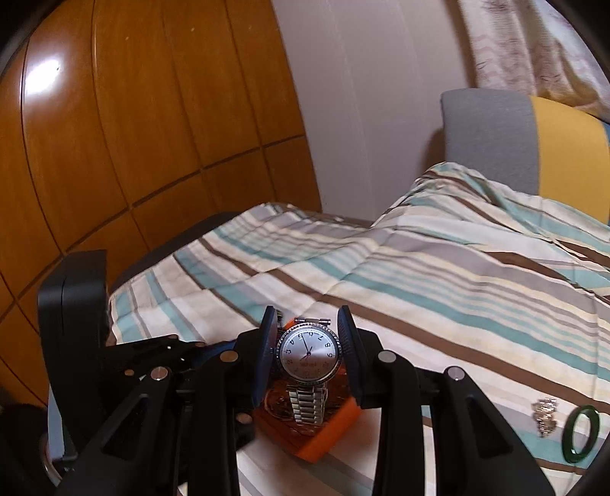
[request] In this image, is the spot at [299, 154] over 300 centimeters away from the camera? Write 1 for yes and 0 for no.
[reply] 0
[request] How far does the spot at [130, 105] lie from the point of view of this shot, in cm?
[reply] The depth is 62.3 centimeters.
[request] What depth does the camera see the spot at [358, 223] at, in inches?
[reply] Close to 22.5 inches.
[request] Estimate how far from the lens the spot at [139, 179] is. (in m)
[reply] 0.777 meters from the camera.
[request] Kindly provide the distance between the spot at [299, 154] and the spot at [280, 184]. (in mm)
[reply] It's about 260 millimeters.
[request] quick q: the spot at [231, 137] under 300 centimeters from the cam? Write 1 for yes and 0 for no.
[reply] 1
